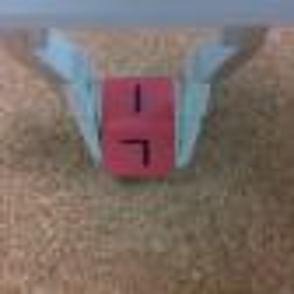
Range to the pink block?
a) 36.8 centimetres b) 17.4 centimetres
Answer: b
In the real world, how wide is the pink block?
a) 15.2 centimetres b) 3.3 centimetres c) 7.0 centimetres d) 32.7 centimetres
Answer: b
how long is the pink block actually, not in the image
a) 4.9 centimetres b) 1.3 centimetres c) 3.1 centimetres d) 2.0 centimetres
Answer: a
